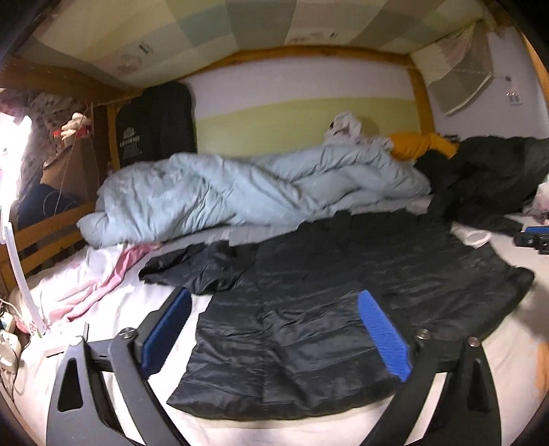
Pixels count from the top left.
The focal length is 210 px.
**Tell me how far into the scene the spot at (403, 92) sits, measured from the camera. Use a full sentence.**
From where the picture was taken, the spot at (403, 92) is about 1006 millimeters away.

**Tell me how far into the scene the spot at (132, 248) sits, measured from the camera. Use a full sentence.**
From where the picture was taken, the spot at (132, 248) is about 610 millimeters away.

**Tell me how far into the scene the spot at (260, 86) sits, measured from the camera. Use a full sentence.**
From where the picture was taken, the spot at (260, 86) is about 990 millimeters away.

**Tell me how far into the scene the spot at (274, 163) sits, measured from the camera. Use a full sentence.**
From where the picture was taken, the spot at (274, 163) is about 825 millimeters away.

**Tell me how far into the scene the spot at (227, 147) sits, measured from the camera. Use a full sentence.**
From where the picture was taken, the spot at (227, 147) is about 1082 millimeters away.

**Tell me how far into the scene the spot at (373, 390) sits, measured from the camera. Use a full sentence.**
From where the picture was taken, the spot at (373, 390) is about 136 millimeters away.

